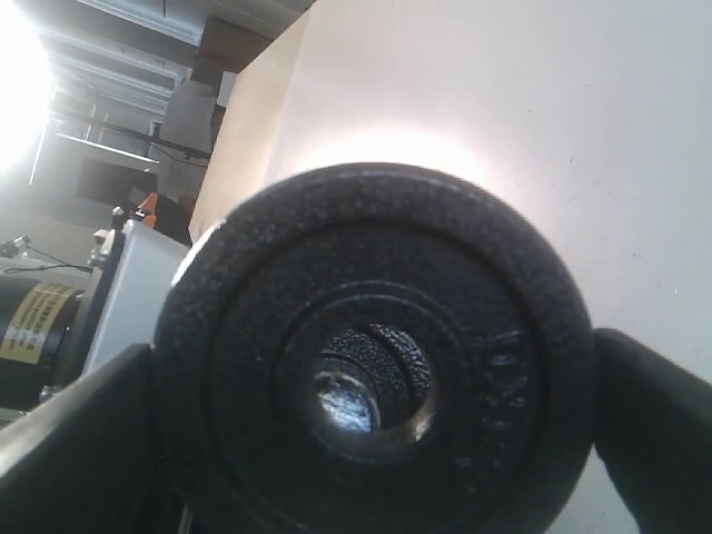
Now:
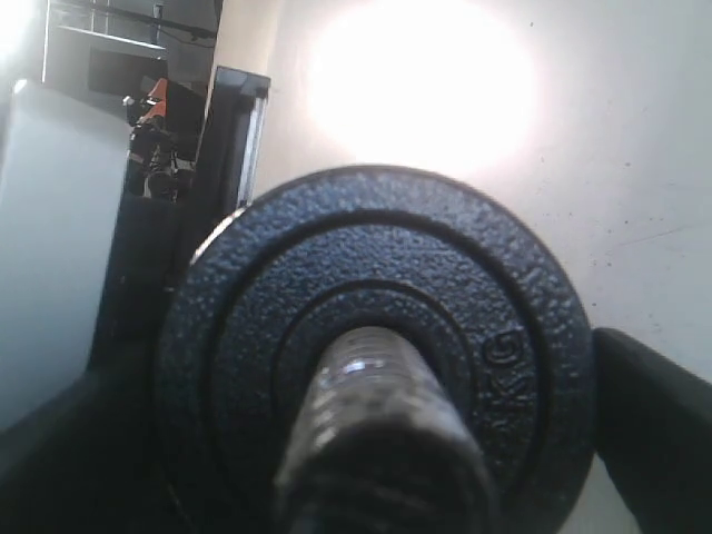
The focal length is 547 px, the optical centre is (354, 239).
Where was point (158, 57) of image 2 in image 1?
[147, 169]
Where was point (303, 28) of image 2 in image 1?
[290, 167]
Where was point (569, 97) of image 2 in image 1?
hidden
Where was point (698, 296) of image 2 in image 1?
hidden
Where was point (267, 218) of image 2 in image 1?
moved
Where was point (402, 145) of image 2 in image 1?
hidden
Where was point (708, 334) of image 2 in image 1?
hidden
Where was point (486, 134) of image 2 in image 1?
hidden
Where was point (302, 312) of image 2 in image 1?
moved
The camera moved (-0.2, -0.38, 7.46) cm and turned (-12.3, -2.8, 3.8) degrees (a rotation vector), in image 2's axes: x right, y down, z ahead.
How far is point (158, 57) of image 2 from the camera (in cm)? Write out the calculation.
Match in image 1: (147, 169)
Lens distortion: small
Without the rotation = (147, 169) rotated by (12.3, 2.8, -3.8) degrees = (159, 61)
Parallax in y = 61 - 57 = 4 px, too small to triangulate
Depth ≈ 345.6 cm
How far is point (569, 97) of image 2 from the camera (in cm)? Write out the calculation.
Match in image 1: hidden, so can't triangulate
Depth ≈ 24.9 cm
